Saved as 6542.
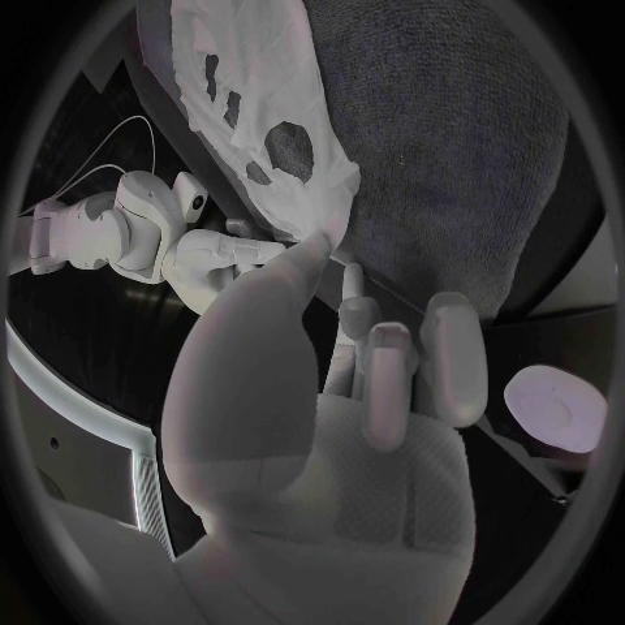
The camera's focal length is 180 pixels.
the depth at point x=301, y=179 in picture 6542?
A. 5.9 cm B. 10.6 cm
B.
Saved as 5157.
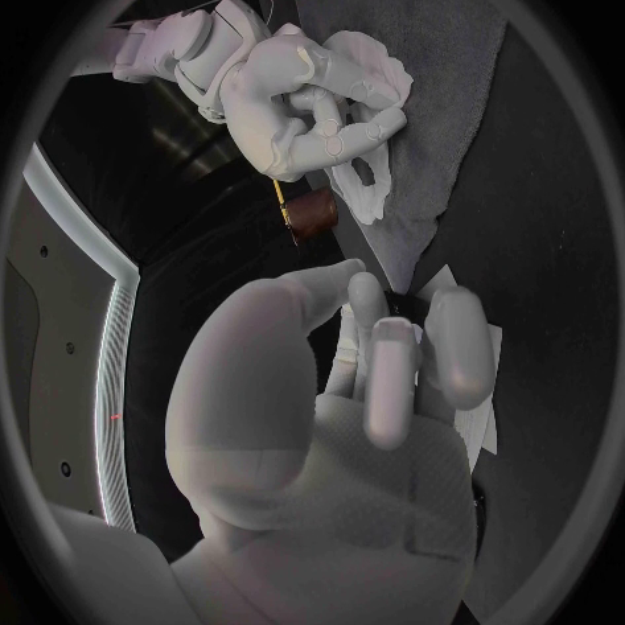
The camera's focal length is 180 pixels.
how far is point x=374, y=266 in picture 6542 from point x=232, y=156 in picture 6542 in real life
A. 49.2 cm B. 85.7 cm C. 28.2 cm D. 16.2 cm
D.
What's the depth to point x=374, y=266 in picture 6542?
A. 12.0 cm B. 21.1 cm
A.
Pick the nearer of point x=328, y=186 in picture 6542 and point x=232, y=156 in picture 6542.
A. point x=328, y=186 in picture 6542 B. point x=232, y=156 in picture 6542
A.
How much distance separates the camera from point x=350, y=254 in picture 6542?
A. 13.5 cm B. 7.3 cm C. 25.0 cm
A.
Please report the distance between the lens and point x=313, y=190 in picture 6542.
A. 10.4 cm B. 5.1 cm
A.
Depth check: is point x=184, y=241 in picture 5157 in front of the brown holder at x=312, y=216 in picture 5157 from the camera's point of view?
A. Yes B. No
B.
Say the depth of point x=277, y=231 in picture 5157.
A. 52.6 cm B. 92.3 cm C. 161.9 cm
B.
